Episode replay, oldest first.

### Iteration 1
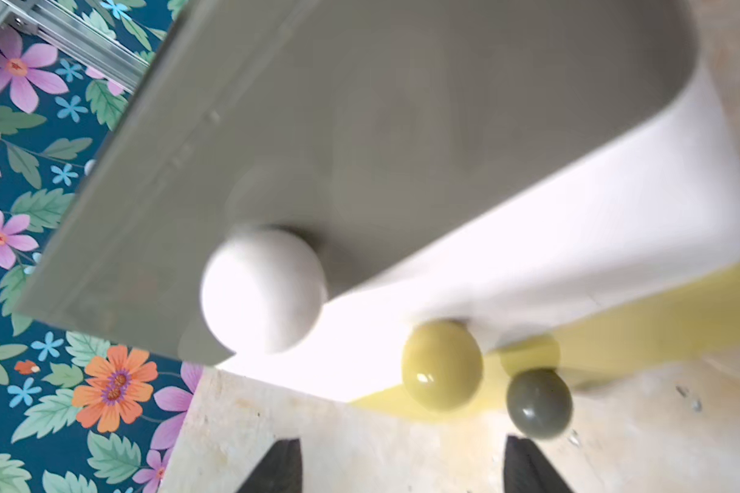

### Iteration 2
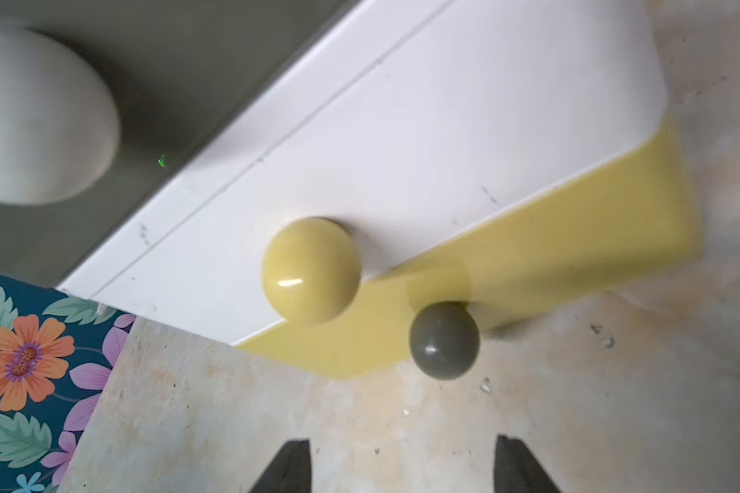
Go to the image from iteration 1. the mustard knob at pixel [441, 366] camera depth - 0.131 m
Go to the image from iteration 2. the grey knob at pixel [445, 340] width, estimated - 0.027 m
